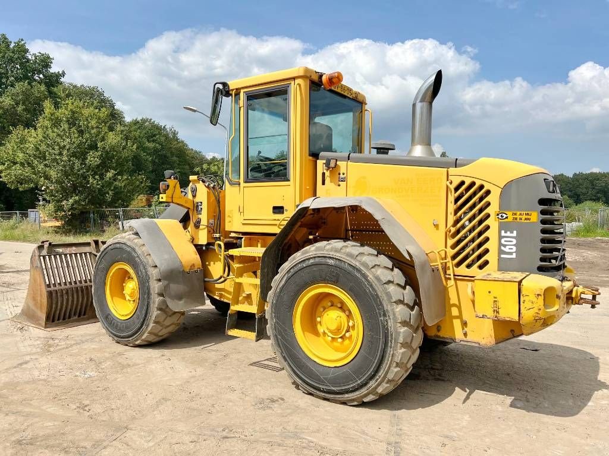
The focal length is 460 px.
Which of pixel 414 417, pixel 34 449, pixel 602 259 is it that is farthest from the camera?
pixel 602 259

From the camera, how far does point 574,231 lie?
83.8 feet

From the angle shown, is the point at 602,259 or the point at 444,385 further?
the point at 602,259

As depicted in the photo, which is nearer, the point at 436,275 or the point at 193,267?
the point at 436,275

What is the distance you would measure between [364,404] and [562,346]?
3.36 metres

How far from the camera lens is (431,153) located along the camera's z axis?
14.6 feet

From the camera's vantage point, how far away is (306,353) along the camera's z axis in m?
4.04

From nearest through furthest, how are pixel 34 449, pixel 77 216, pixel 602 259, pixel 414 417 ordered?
pixel 34 449 < pixel 414 417 < pixel 602 259 < pixel 77 216

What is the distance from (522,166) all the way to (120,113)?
55.9 metres

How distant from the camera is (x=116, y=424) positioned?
3457 mm

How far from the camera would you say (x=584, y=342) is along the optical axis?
236 inches

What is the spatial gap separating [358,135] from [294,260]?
2.06 meters

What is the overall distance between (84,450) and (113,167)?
21.5m

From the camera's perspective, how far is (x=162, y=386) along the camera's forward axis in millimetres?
4234

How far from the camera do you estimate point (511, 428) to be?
3.47 meters

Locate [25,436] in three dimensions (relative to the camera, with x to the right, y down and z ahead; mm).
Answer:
(-1957, 1461, 3240)

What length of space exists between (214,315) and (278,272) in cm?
309

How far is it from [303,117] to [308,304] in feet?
6.16

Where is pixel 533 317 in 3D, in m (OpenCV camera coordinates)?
(1.65, 0.64, 3.33)

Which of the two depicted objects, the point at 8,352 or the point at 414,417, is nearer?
the point at 414,417

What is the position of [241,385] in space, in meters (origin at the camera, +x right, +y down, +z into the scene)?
(-0.58, 1.46, 4.27)

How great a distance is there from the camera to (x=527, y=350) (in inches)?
220

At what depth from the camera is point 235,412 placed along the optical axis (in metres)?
3.67
